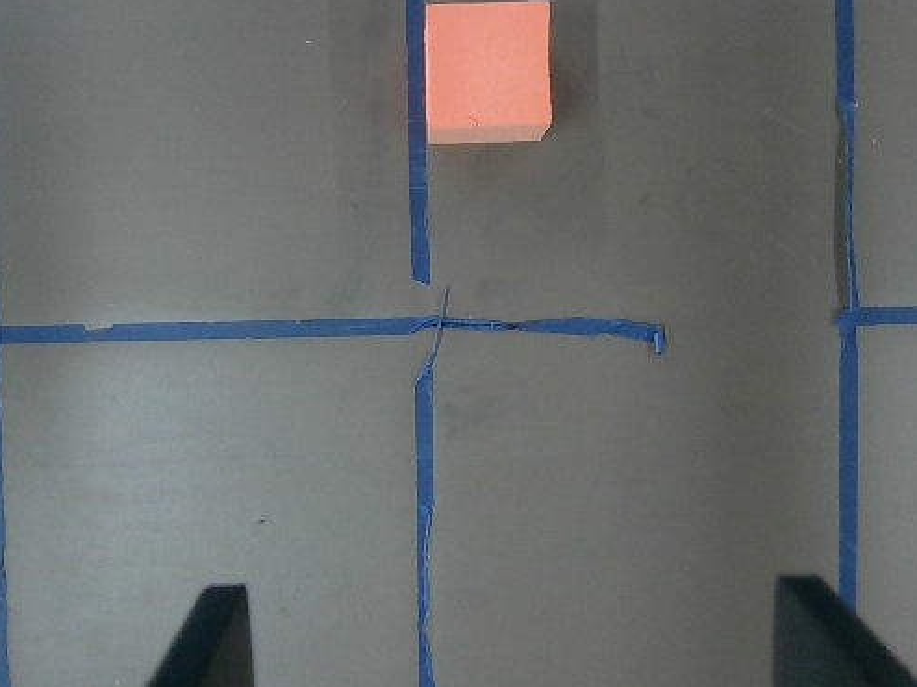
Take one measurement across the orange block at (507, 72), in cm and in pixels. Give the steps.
Physical size ≈ 6.0 cm
Edges: (427, 74), (551, 71)
Size in the image = √((551 - 427)² + (74 - 71)²) = 124 px
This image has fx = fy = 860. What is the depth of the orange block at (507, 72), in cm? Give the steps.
Depth = focal length × physical size / size in the image = 860 × 6.0 / 124 = 41.6 cm
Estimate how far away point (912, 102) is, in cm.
47.5
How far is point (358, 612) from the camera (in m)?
0.489
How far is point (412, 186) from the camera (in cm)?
48.1
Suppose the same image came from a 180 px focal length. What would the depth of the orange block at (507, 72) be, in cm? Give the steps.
Depth = focal length × physical size / size in the image = 180 × 6.0 / 124 = 8.7 cm
